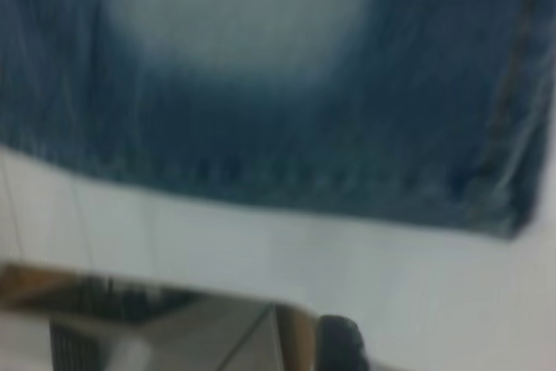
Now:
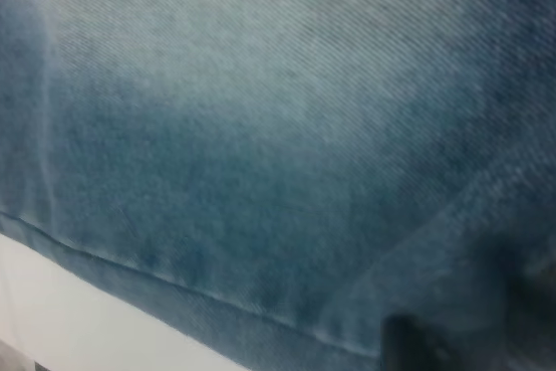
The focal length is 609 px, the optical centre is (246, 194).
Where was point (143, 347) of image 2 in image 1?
[220, 240]
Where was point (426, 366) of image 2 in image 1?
on the gripper
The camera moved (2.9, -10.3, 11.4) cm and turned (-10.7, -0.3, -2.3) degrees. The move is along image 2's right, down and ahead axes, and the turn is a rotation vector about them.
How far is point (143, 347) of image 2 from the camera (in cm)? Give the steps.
Same point in image 1: (220, 240)
Lens distortion: small
With the camera's turn undone = (220, 240) rotated by (10.7, 0.3, 2.3) degrees = (224, 125)
Shift in y = 125 - 347 = -222 px
Pixels from centre = 125 - 194 = -69 px
Depth = (focal length * move down - pixels from centre * move ahead) / shift = (609 * (-10.3) - (-69) * 11.4) / (-222) = (-6272.7 - (-786.6)) / (-222) = -5486.1 / (-222) = 24.7 cm
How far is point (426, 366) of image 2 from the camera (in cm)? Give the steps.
Same point in image 1: it moves with the camera, so can't triangulate
Depth by eye: about 10.4 cm
